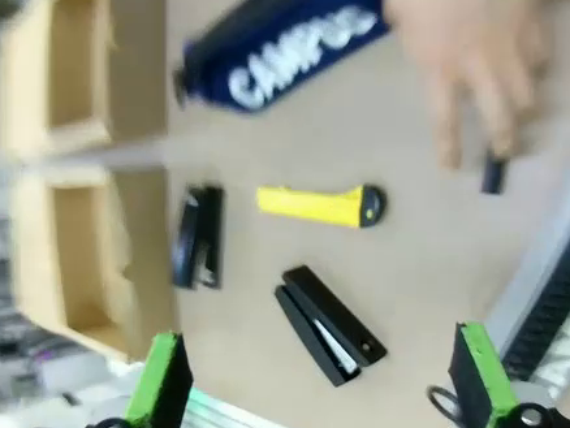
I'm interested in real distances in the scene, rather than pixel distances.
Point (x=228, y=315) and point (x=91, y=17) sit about 51.3 cm from each other.
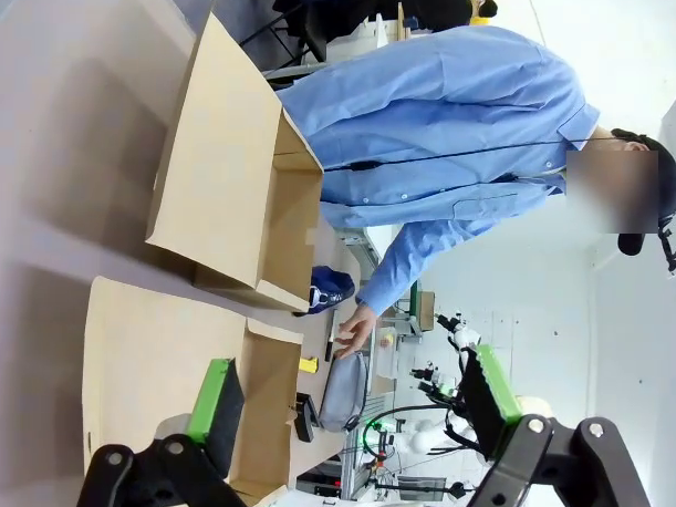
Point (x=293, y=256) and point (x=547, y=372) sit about 364.7 cm from each other.
